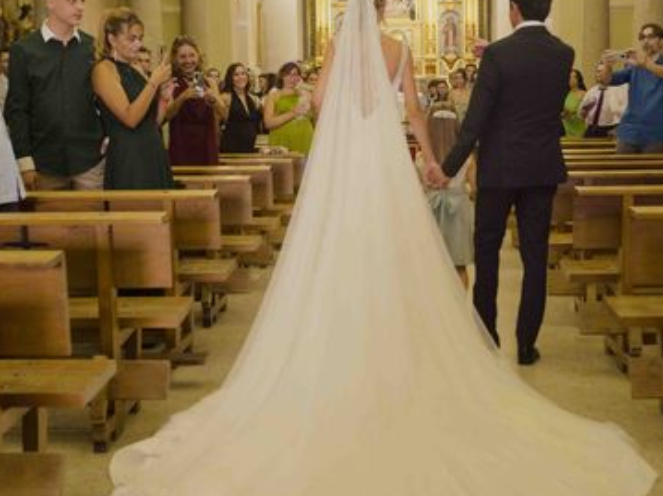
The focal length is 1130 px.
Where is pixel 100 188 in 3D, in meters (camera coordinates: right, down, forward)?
(-1.14, -0.29, 5.63)

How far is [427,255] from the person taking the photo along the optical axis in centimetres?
415

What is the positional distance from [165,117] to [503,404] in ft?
10.5

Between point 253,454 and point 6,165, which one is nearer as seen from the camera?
point 253,454

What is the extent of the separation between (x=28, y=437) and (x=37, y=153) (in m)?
2.16

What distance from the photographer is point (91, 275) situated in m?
4.48

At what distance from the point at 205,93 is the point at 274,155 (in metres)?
2.37

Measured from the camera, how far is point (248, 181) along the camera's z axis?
5779 millimetres

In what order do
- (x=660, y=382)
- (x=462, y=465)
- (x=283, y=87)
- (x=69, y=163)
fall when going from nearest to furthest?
(x=462, y=465) → (x=660, y=382) → (x=69, y=163) → (x=283, y=87)

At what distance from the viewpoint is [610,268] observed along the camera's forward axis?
224 inches

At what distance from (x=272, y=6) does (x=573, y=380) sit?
20630 millimetres

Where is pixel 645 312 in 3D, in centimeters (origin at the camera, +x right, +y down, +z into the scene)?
(125, 26, 443)

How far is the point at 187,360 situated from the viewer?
5.56 metres

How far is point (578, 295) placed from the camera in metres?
6.33

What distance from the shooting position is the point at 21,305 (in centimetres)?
314

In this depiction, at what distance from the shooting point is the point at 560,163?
5248mm

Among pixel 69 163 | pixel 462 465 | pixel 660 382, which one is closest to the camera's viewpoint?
pixel 462 465

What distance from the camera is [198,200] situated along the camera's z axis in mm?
4840

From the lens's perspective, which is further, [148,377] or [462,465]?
[148,377]

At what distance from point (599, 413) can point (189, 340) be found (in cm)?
214

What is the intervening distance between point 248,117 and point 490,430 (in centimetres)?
576

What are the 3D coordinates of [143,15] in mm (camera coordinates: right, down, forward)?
(-2573, -3184, 15513)

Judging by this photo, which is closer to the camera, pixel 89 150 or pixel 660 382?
pixel 660 382
